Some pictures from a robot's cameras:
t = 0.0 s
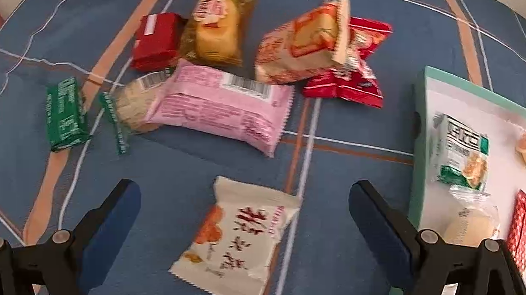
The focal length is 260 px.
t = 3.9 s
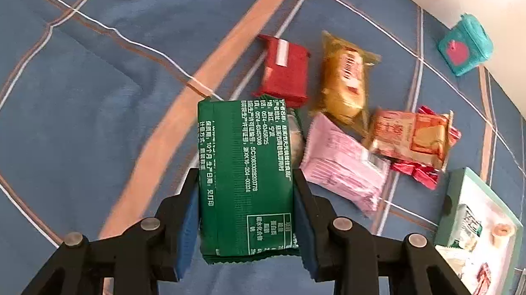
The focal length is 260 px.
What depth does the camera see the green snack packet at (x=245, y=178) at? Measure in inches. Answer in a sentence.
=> The green snack packet at (x=245, y=178) sits 4 inches from the camera.
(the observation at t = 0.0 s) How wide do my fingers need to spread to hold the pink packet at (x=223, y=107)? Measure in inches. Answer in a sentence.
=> The span of the pink packet at (x=223, y=107) from edge to edge is 2 inches.
